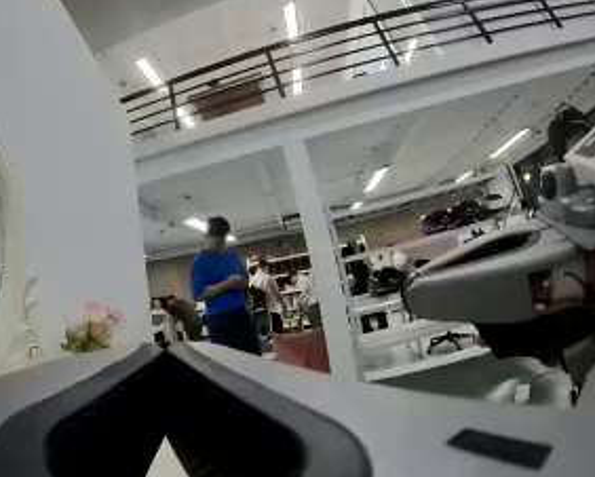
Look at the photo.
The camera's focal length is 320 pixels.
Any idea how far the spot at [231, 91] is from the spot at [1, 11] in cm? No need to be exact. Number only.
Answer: 301
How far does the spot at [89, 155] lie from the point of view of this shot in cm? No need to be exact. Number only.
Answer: 98
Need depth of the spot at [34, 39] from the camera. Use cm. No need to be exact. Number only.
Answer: 67
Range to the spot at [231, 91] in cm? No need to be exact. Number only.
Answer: 333
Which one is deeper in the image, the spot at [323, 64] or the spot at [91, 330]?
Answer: spot at [323, 64]
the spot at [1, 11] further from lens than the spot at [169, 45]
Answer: nope
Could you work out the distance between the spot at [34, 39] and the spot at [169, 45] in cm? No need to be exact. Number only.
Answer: 433
